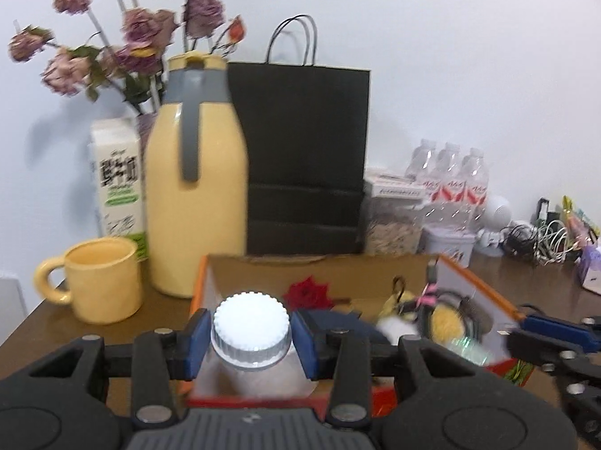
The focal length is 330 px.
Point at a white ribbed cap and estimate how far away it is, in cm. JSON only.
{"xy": [250, 336], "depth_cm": 13.9}
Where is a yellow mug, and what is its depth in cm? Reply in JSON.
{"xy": [102, 272], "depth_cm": 34.4}
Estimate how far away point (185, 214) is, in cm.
39.5
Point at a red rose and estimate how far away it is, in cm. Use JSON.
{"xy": [305, 294], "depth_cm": 39.2}
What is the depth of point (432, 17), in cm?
51.2
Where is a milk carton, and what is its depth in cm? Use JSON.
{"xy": [114, 137], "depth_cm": 46.4}
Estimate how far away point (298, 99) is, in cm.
49.3
